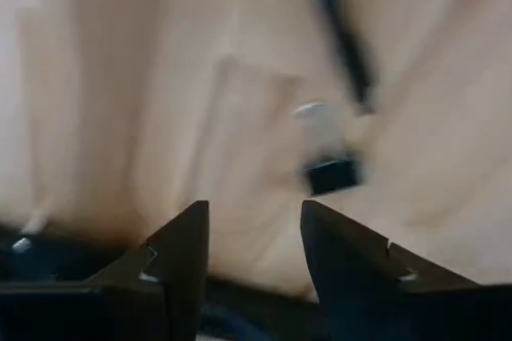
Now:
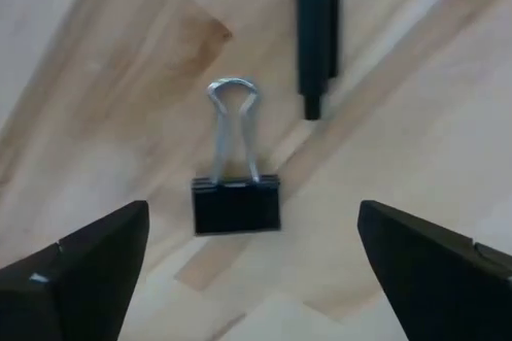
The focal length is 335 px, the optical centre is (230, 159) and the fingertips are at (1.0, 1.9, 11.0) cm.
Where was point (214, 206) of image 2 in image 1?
[319, 177]
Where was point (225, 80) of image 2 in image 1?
[303, 106]
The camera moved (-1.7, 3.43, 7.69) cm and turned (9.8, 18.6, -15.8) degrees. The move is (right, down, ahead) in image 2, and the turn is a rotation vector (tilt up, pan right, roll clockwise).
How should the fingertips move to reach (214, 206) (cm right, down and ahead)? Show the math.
In image 1: (319, 177)
Lens distortion: small
Without the rotation = (319, 177) rotated by (-9.8, -18.6, 15.8) degrees = (194, 243)
Disparity in y = 243 - 206 = 37 px
Pixels from centre = 243 - 159 = 84 px
Depth = (focal length · move down - pixels from centre · move ahead) / disparity = (335 · 3.43 - 84 · 7.69) / 37 = (1149.05 - 645.96) / 37 = 503.09 / 37 = 13.6 cm
Right of the camera = (x - centre x) · depth / focal length = (214 - 230) · 13.6 / 335 = -0.6 cm
Down from the camera = (y - centre y) · depth / focal length = (206 - 159) · 13.6 / 335 = 1.9 cm
From the fingertips = (right, down, depth) - fingertips = (-0.6, 1.9, 13.6) - (1.0, 1.9, 11.0) = (-1.6, 0.0, 2.6) cm
If I closed now, would that point be between the fingertips? no
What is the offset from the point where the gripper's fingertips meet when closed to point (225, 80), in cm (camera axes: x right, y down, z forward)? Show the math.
In image 1: (303, 106)
Lens distortion: small
Without the rotation = (303, 106) rotated by (-9.8, -18.6, 15.8) degrees = (197, 170)
Disparity in y = 170 - 80 = 90 px
Pixels from centre = 170 - 159 = 11 px
Depth = (focal length · move down - pixels from centre · move ahead) / disparity = (335 · 3.43 - 11 · 7.69) / 90 = (1149.05 - 84.59) / 90 = 1064.46 / 90 = 11.8 cm
Right of the camera = (x - centre x) · depth / focal length = (225 - 230) · 11.8 / 335 = -0.2 cm
Down from the camera = (y - centre y) · depth / focal length = (80 - 159) · 11.8 / 335 = -2.8 cm
From the fingertips = (right, down, depth) - fingertips = (-0.2, -2.8, 11.8) - (1.0, 1.9, 11.0) = (-1.2, -4.7, 0.8) cm
If I closed now, would that point be between the fingertips? no
